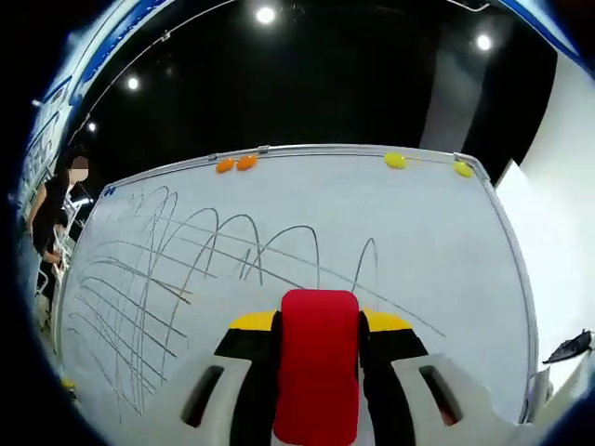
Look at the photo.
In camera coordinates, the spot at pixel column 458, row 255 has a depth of 14.5 cm.
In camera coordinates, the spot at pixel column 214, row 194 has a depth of 21.9 cm.
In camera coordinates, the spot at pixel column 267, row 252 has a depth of 16.6 cm.
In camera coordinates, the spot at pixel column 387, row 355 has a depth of 6.3 cm.
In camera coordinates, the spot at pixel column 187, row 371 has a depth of 4.6 cm.
